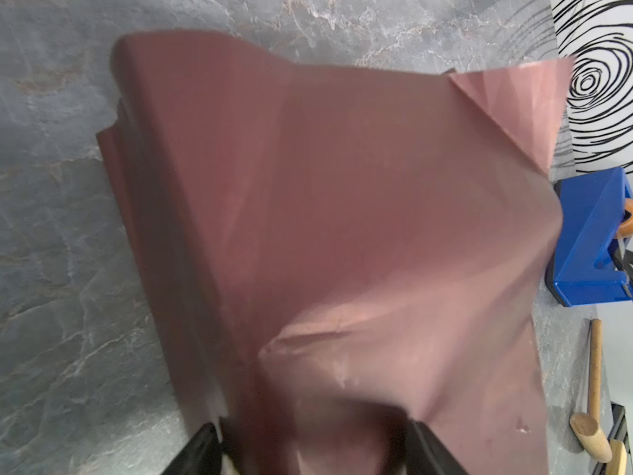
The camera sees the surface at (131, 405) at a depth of 11 centimeters.
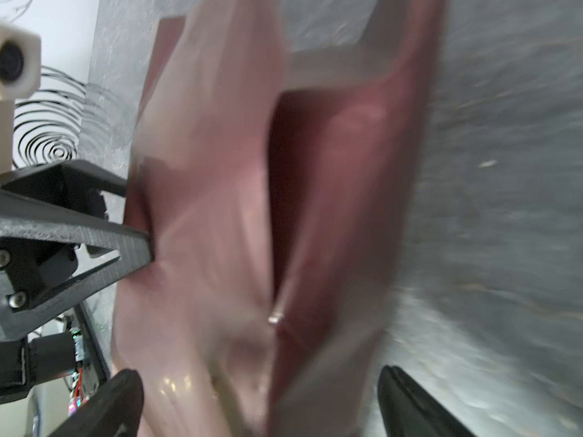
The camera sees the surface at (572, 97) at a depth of 11 centimeters.
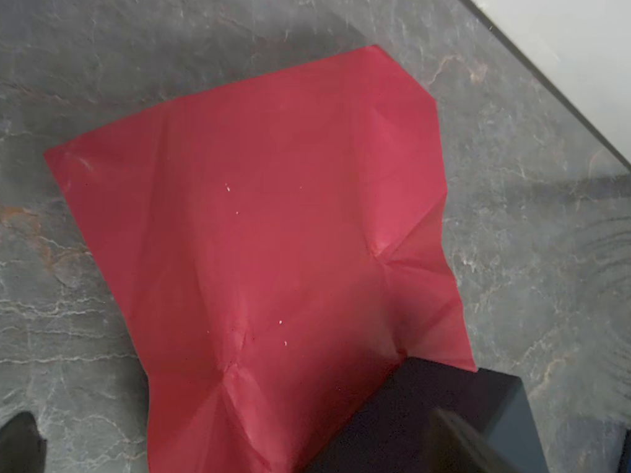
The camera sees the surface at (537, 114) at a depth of 51 centimeters.
